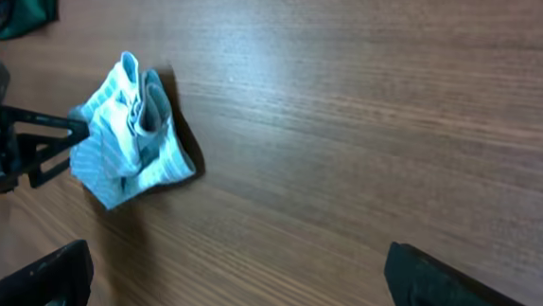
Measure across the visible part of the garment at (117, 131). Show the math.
Actual span ≈ 11.6 cm
Endpoints: (100, 87), (141, 191)
Apparent span = √((141 - 100)² + (191 - 87)²) = 112 px
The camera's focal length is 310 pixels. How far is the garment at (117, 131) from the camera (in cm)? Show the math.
Depth = focal length · actual span / apparent span = 310 · 11.6 / 112 = 32.1 cm
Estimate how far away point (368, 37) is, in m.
0.20
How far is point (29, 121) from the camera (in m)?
0.27
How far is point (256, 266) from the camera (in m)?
0.25
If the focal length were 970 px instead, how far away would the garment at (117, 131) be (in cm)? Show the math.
Depth = focal length · actual span / apparent span = 970 · 11.6 / 112 = 100.5 cm
